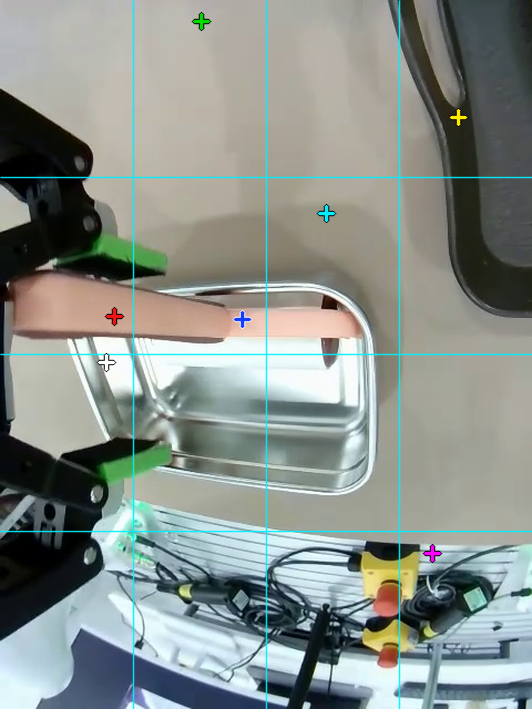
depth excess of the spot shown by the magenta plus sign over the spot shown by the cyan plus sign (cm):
29.1
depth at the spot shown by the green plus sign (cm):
17.2
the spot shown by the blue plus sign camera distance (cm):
18.1
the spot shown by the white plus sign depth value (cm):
26.8
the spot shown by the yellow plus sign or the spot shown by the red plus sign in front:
spot shown by the red plus sign
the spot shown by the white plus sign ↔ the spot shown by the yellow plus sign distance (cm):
26.0
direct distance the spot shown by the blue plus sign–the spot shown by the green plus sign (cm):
17.6
